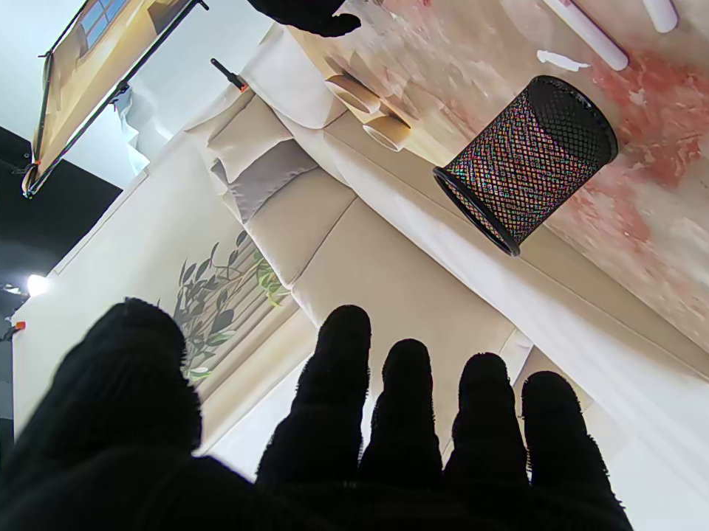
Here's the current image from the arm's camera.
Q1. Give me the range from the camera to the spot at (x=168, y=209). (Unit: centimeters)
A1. The camera is 103.5cm from the spot at (x=168, y=209).

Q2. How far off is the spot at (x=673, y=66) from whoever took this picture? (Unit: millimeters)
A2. It's about 174mm away.

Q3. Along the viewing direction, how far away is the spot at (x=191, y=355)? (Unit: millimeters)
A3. Looks like 785mm.

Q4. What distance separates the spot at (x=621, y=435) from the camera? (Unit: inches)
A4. 16.8in, roughly.

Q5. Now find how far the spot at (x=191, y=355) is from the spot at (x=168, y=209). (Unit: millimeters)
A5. Straight line: 427mm.

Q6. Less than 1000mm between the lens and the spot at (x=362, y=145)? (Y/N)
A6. Y

